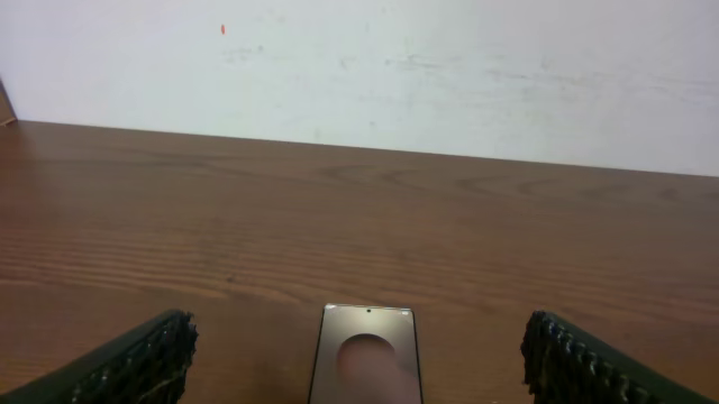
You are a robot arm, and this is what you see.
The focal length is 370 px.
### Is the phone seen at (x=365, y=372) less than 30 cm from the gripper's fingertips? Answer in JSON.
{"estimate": true}

